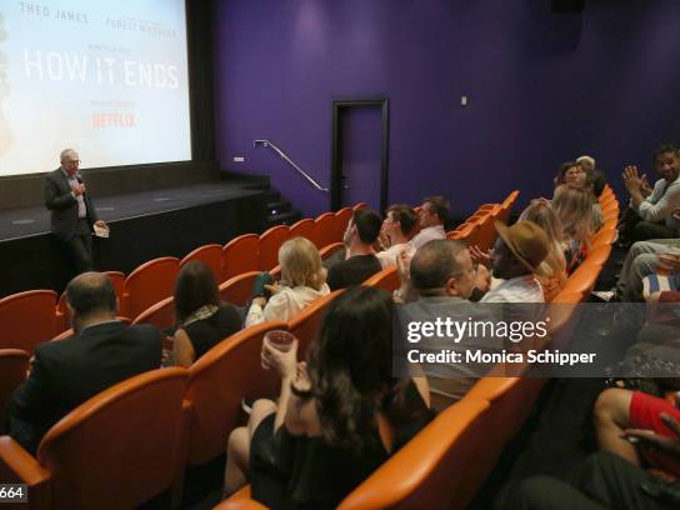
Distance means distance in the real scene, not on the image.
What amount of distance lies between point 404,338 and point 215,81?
334 inches

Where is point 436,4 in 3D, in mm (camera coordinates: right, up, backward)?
(1383, 3586, -7303)

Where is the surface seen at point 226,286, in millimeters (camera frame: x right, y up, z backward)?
(-652, -184, -2898)

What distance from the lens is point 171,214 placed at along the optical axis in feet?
18.9

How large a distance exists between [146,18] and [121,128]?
5.47 feet

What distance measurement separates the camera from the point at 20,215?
5429 mm

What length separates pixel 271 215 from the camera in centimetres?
831

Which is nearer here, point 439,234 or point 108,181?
point 439,234

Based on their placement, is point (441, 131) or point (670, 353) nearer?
point (670, 353)

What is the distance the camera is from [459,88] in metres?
7.42

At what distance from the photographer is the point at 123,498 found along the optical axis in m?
1.60

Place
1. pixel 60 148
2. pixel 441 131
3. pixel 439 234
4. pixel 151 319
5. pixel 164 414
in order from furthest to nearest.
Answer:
pixel 441 131 → pixel 60 148 → pixel 439 234 → pixel 151 319 → pixel 164 414

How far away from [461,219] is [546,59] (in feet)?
8.02

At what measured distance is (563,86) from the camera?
22.6ft

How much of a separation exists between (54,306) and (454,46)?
6355 mm

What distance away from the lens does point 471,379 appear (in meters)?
1.72

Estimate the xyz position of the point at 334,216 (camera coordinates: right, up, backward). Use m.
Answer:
(-0.07, 0.44, -5.90)

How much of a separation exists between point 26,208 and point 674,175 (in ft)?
21.9

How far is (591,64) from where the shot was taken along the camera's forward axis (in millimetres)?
6723

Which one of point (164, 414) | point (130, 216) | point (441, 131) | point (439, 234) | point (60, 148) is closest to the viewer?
point (164, 414)

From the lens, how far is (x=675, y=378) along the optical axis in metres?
1.89

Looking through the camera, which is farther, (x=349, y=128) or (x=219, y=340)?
(x=349, y=128)

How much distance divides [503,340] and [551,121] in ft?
20.1
